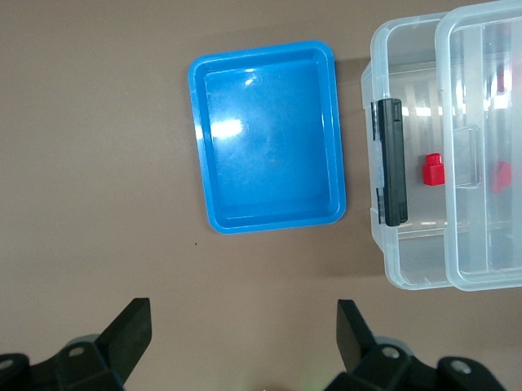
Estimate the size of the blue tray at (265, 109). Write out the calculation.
Real size ~ 33.1 cm
Edges: (258, 48), (280, 228)
Size in the image = sqrt((280 - 258)**2 + (228 - 48)**2) = 181 px
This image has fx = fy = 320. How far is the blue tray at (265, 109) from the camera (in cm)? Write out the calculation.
Depth = focal length * real size / size in the image = 320 * 33.1 / 181 = 58.5 cm
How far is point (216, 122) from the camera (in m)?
0.61
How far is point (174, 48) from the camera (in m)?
0.59
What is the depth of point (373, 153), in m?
0.47
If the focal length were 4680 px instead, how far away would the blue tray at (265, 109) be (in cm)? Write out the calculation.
Depth = focal length * real size / size in the image = 4680 * 33.1 / 181 = 855.8 cm
